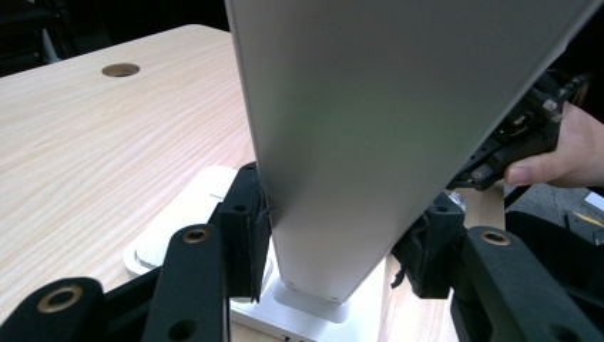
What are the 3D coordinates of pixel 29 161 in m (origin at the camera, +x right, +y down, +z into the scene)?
(-0.251, -0.009, 0.283)

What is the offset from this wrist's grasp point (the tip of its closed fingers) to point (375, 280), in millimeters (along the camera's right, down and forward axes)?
(40, 67, 97)

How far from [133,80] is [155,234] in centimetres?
28.3

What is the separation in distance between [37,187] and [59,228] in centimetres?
5.7

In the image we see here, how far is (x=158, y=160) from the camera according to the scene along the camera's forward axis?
30.5cm

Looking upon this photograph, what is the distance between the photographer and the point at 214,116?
379 mm

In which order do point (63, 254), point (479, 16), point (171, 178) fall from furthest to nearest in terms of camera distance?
point (171, 178) > point (63, 254) > point (479, 16)

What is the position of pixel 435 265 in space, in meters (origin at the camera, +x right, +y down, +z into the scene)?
(0.035, 0.025, 0.081)

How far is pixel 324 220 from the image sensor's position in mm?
89

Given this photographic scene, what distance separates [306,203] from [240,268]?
0.081 feet

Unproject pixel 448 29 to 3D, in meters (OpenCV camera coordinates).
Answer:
(0.018, -0.018, 0.039)

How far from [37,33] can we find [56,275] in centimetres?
166.6

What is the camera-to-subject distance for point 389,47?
0.04 meters

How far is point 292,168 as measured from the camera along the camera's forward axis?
7.4cm

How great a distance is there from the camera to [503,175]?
0.23m

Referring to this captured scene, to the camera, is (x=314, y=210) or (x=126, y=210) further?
(x=126, y=210)

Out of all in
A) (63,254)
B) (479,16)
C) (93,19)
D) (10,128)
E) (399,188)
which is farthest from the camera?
(93,19)

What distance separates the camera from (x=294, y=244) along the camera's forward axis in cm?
11.7

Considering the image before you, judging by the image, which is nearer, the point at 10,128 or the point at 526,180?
the point at 526,180

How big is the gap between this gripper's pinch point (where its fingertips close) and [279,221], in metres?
0.02

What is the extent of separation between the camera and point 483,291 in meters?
0.06

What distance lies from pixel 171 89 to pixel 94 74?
0.368 ft

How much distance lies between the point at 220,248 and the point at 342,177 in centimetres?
3.1

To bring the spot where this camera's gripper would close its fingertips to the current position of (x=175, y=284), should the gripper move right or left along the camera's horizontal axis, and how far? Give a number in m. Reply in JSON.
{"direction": "left", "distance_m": 0.033}

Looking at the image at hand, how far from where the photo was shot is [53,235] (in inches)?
8.93

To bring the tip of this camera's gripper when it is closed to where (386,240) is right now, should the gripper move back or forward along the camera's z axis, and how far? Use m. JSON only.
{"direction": "back", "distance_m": 0.026}

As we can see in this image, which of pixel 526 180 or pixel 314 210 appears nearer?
pixel 314 210
